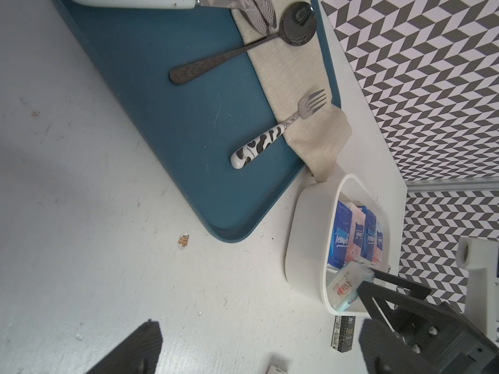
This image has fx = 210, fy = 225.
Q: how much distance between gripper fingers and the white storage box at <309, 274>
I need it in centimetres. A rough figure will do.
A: Close to 17 centimetres.
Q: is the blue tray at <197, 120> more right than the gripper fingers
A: No.
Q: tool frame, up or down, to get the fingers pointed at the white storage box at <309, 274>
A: Go down.
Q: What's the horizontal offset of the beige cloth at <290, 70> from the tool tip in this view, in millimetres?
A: That's 56 millimetres right.
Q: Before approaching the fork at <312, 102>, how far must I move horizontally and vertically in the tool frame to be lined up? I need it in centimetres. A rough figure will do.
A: Go 9 centimetres right and 7 centimetres up.
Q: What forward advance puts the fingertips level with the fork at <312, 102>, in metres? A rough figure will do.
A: Roughly 0.26 metres.
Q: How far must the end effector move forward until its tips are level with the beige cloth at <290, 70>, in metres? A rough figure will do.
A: 0.25 metres more.
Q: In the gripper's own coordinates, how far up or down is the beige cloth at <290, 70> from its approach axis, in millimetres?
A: Move 104 millimetres up.
